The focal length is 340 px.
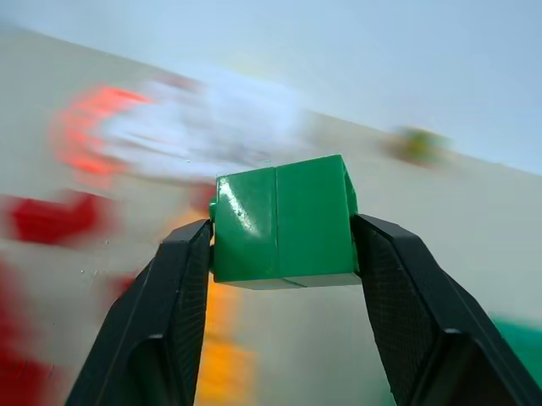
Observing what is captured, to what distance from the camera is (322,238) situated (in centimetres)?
9.2

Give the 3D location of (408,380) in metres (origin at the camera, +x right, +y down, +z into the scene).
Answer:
(0.028, 0.036, 0.066)

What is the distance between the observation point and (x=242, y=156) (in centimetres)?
42.3

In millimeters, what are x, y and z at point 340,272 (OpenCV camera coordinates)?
(19, 19, 87)

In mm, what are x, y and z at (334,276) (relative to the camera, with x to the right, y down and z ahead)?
(18, 20, 91)

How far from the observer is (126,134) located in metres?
0.379

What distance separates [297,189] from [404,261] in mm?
40

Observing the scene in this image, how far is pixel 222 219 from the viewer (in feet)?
0.341

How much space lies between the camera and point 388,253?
0.246 ft

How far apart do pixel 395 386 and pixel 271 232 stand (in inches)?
1.90

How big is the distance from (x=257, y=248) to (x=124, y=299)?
41 mm

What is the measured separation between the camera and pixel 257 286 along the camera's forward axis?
0.355 feet

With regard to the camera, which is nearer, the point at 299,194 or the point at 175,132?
the point at 299,194

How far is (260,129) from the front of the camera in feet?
1.458

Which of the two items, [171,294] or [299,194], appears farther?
[299,194]

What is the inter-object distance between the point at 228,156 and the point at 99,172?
14.5cm

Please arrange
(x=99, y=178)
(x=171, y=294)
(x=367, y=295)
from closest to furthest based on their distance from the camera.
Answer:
(x=171, y=294)
(x=367, y=295)
(x=99, y=178)

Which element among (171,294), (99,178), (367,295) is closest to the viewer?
(171,294)

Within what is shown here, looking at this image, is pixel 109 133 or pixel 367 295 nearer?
pixel 367 295

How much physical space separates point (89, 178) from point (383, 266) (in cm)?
33.8

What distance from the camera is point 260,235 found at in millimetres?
98

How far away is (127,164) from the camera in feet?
1.234

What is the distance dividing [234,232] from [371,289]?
0.042 metres
